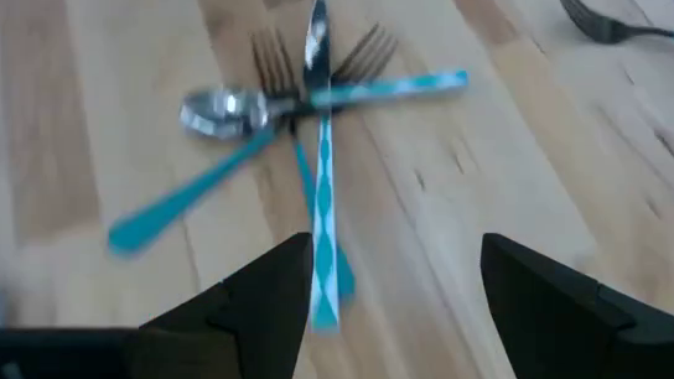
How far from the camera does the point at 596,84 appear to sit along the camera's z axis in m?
0.261

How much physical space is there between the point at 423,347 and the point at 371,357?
0.091 feet

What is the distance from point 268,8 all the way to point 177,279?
0.638ft

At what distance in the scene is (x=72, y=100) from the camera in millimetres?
266

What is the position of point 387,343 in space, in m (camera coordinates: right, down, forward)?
(0.027, 0.081, 0.211)

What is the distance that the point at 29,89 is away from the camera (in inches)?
10.63

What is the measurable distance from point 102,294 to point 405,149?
0.622 ft

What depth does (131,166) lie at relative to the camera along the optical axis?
24.9 centimetres

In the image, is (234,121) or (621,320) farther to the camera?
(234,121)

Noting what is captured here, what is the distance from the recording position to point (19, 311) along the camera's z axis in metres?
0.223

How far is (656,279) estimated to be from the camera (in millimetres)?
216

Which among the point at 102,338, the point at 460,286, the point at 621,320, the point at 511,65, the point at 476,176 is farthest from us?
the point at 511,65

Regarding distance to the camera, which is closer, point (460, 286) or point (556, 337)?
point (556, 337)

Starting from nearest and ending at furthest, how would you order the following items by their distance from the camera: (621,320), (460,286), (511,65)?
(621,320) < (460,286) < (511,65)

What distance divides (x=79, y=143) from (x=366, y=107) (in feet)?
0.588

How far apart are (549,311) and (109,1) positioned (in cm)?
33.9

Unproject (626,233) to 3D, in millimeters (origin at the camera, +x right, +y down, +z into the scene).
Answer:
(171, 26, 226)

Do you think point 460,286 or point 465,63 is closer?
point 460,286

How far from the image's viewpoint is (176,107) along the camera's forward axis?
0.263 metres

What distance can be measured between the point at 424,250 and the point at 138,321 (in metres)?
0.159

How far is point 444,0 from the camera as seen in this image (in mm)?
288

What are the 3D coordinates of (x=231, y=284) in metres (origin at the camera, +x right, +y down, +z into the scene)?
(-0.019, 0.017, 0.075)

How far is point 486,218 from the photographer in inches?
9.13
